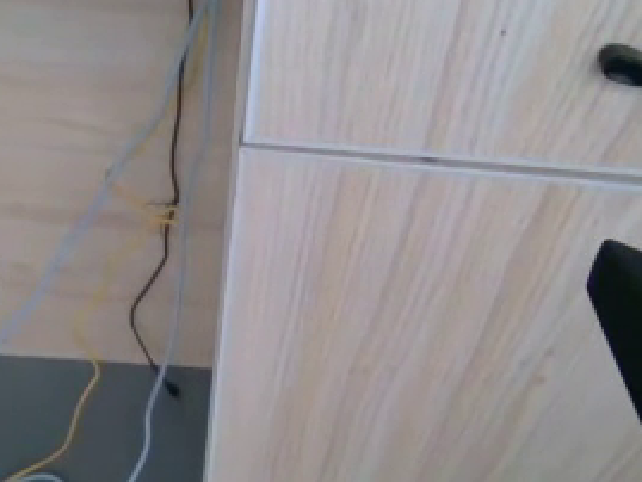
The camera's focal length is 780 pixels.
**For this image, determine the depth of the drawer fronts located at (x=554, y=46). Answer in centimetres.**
36.3 centimetres

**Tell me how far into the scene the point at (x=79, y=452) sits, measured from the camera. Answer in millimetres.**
1120 millimetres

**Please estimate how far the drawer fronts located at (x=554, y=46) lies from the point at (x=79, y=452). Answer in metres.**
0.959 metres

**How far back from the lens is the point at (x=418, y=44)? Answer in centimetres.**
35.9 centimetres

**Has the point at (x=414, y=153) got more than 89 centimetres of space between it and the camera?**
No

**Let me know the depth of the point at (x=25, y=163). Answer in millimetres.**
989 millimetres

